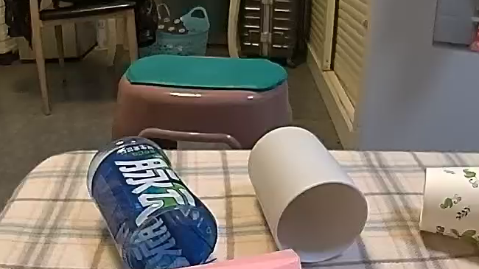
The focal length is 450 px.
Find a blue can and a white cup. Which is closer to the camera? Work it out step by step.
Blue can: at (152, 211), depth ≈ 27.6 cm
White cup: at (307, 204), depth ≈ 30.5 cm
Depths: 27.6 < 30.5
Answer: blue can
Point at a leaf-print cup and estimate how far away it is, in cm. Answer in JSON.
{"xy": [471, 204], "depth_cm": 30.6}
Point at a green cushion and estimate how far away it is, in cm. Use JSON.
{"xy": [205, 74], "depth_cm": 85.5}
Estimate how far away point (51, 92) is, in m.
2.109
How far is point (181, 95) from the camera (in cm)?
79.1
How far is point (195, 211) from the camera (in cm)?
28.8
